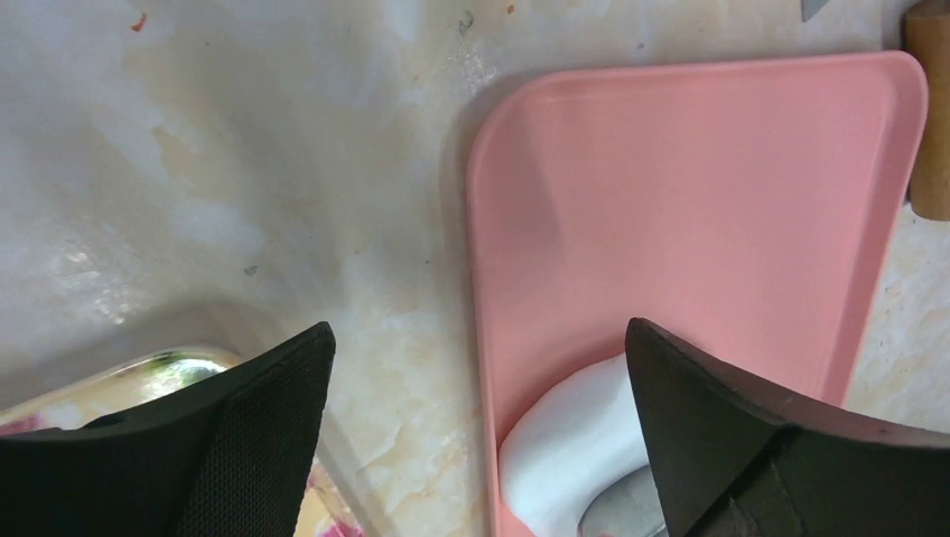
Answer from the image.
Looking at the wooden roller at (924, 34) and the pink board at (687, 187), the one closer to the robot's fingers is the pink board.
